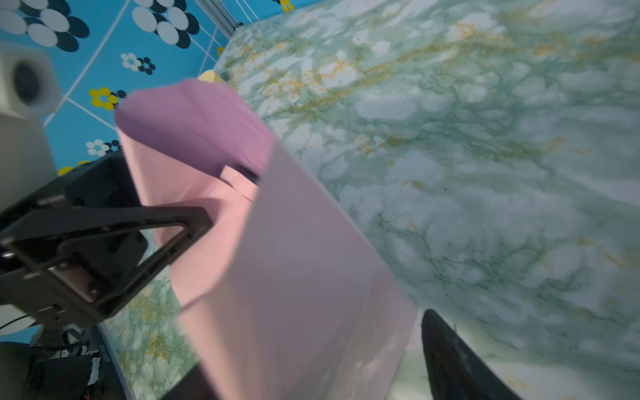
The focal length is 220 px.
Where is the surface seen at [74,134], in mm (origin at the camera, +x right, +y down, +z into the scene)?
(-583, -123, 491)

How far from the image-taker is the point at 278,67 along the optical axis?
1.461 ft

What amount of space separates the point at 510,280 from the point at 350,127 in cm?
22.7

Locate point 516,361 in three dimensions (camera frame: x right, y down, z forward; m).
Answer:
(0.122, 0.109, 0.154)

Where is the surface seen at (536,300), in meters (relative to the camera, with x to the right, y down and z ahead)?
(0.141, 0.072, 0.160)

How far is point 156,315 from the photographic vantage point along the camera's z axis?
0.34 meters

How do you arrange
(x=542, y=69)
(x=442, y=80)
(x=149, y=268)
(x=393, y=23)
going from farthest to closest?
1. (x=393, y=23)
2. (x=442, y=80)
3. (x=542, y=69)
4. (x=149, y=268)

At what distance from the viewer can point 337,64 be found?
362 millimetres

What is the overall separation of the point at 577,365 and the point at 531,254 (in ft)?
0.22

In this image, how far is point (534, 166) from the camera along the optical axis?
190 millimetres

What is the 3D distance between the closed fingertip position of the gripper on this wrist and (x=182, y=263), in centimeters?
12.9

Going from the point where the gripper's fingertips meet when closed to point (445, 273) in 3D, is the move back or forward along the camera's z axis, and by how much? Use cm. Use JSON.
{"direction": "forward", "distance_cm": 9.7}

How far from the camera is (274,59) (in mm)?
465

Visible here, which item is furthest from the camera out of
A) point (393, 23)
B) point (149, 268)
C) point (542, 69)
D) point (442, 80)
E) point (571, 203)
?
point (393, 23)

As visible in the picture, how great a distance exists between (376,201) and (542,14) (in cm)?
25.4

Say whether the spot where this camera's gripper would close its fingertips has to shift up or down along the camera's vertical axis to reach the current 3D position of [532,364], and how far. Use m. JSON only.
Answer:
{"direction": "down", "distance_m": 0.057}

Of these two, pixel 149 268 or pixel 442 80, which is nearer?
pixel 149 268

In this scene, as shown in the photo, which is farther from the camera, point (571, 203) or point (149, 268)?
point (571, 203)

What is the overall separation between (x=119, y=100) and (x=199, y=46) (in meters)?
0.25

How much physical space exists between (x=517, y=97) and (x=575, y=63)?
5.2cm

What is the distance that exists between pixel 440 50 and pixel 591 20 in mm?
133

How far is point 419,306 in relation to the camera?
0.628ft

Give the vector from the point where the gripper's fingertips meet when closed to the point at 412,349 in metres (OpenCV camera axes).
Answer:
(0.061, 0.068, 0.088)

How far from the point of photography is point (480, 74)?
0.24 m

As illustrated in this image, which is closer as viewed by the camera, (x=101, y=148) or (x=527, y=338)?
(x=527, y=338)

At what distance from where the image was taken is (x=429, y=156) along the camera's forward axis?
0.773ft

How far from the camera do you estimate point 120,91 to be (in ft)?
1.75
